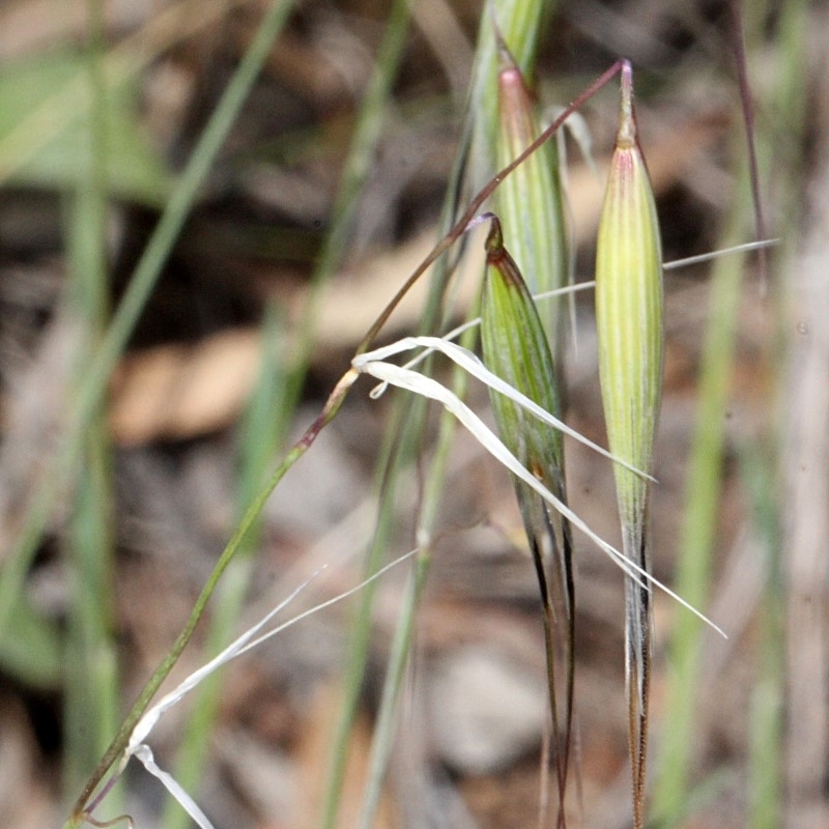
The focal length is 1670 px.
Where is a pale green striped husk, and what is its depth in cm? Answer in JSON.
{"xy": [543, 462], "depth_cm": 10.5}
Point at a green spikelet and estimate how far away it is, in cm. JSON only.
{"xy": [530, 195], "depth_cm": 11.2}
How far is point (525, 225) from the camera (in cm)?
11.2
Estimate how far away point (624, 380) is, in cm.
9.9
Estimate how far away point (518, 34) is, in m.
0.112
